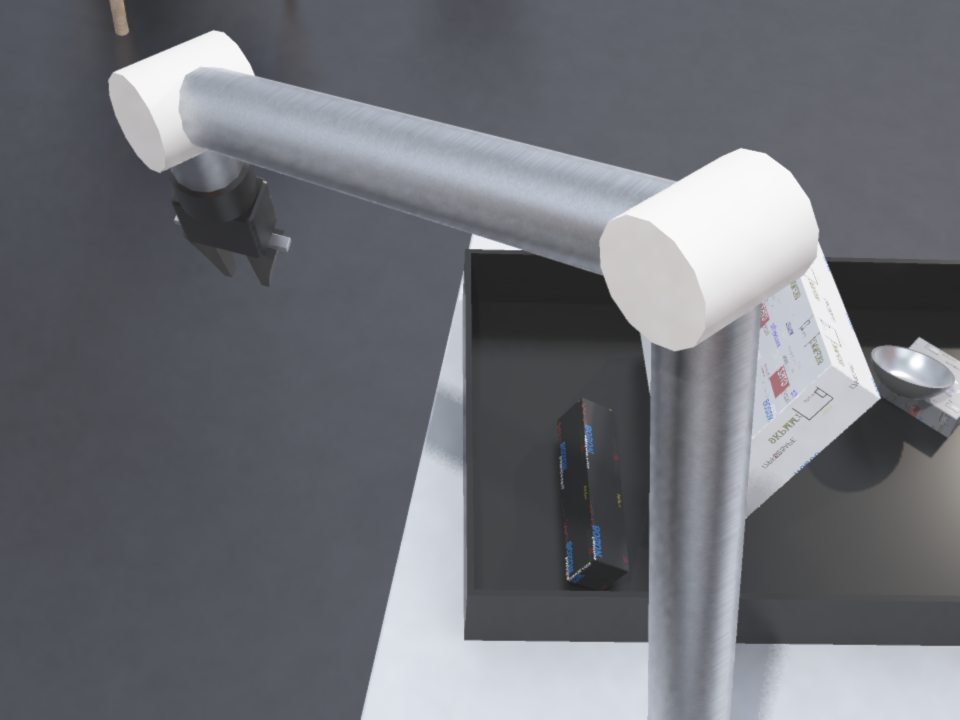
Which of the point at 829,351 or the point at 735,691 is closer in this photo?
the point at 829,351

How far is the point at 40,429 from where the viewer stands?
2.27m

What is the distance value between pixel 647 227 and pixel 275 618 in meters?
1.60

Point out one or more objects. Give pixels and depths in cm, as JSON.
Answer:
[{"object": "box", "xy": [592, 496], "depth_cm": 122.4}]

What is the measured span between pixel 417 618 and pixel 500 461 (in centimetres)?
18.4

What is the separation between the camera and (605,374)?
54.49 inches

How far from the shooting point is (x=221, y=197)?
90.8 centimetres

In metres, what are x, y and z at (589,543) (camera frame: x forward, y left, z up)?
(1.195, -0.095, -0.159)

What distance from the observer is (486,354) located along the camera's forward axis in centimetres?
139.4

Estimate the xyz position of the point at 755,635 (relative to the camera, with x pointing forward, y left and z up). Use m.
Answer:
(1.186, -0.237, -0.237)

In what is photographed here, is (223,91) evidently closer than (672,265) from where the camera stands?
No

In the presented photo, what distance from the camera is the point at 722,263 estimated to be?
566mm

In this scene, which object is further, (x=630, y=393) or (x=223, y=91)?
(x=630, y=393)

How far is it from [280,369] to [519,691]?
1.30 metres

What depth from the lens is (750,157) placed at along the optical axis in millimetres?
597

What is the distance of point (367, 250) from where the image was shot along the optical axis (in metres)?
2.57

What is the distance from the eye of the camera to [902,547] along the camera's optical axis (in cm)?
126.5

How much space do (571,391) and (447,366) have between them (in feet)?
0.42
